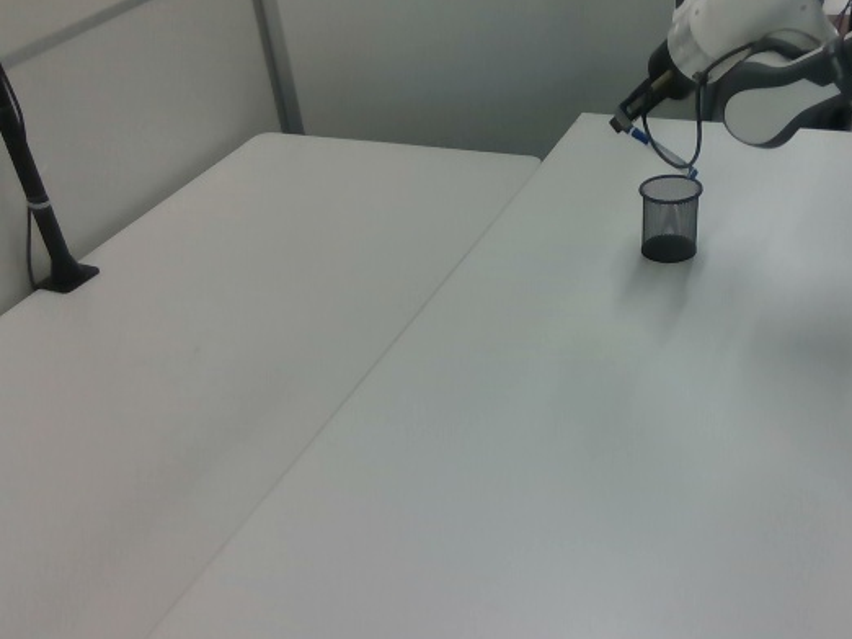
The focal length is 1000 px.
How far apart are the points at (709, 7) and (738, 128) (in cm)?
15.3
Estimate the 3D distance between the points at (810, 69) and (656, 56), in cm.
26.5
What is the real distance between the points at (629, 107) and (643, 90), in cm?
2.8
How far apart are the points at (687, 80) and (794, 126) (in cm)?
19.4
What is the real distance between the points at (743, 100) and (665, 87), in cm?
18.7
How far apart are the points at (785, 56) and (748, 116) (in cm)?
7.9
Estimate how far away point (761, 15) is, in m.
1.116
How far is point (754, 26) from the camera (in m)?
1.132
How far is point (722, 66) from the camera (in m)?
1.204
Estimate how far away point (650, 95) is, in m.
1.297
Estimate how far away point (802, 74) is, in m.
1.060
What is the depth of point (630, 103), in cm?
130.0
